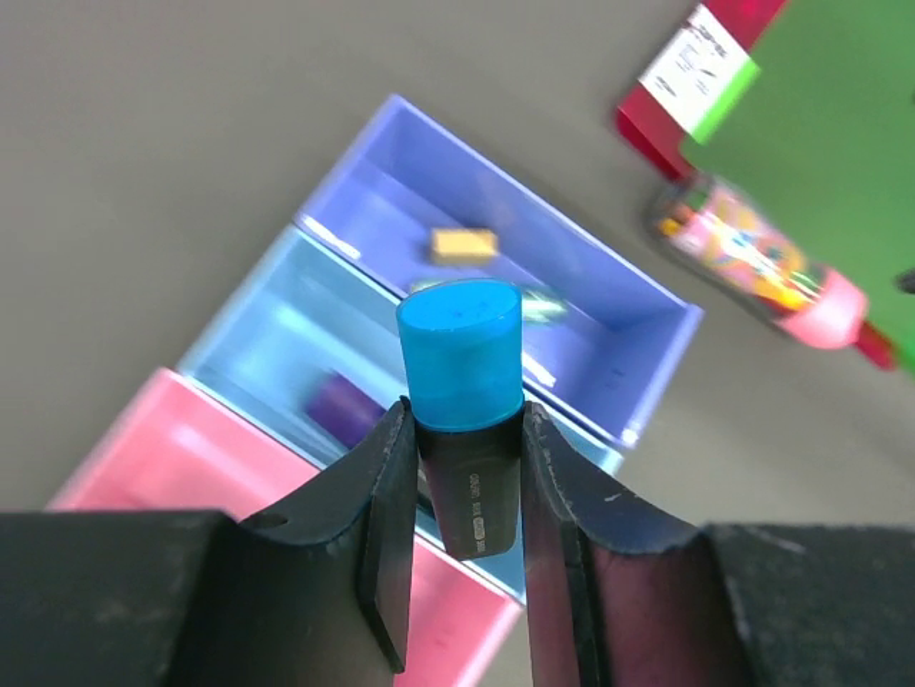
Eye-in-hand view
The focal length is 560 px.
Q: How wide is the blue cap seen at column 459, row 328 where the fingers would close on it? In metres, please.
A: Just about 0.025 m.
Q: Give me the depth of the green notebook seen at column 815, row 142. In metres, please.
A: About 0.354 m.
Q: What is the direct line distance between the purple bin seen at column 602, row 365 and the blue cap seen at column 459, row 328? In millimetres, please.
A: Approximately 214 mm.
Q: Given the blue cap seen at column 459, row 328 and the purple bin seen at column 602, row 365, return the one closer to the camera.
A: Should be the blue cap.
